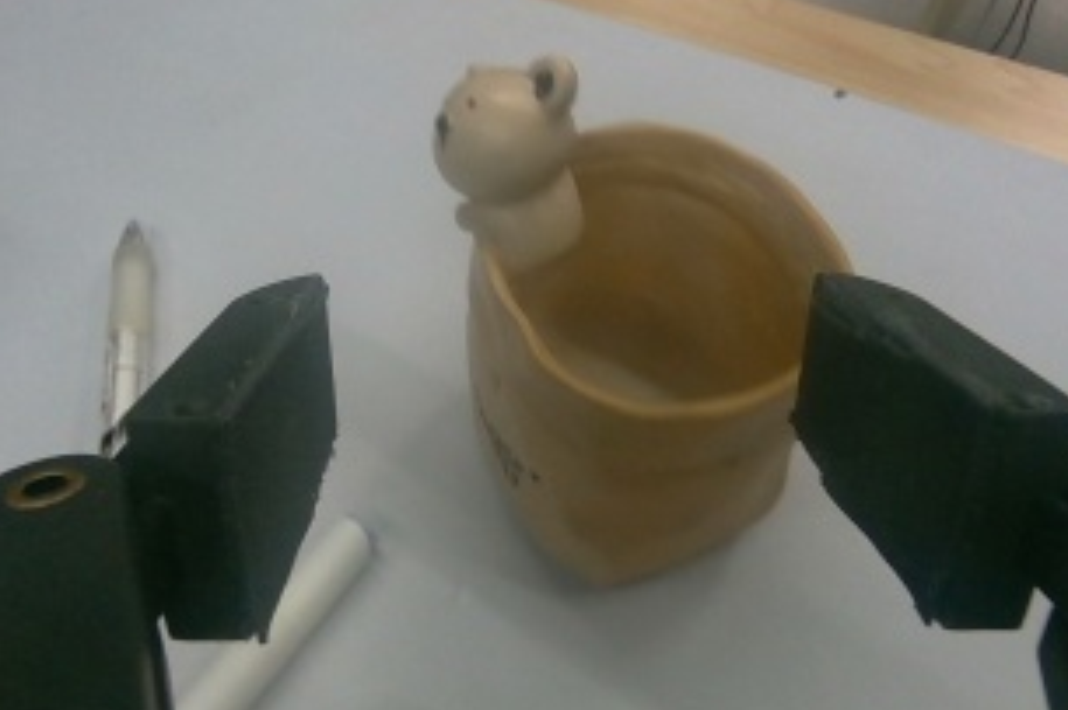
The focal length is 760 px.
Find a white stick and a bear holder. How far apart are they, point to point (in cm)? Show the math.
White stick: at (222, 694), depth: about 16.5 cm
Bear holder: at (656, 246), depth: about 18.7 cm
Gap across the image: about 14.1 cm
Depth gap = 18.7 - 16.5 = 2.2 cm
Distance = sqrt(gap across the image^2 + depth gap^2) = sqrt(14.1^2 + 2.2^2) = 14.3 cm
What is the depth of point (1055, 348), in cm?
22.3
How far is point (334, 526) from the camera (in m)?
0.182
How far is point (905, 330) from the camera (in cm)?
8.5
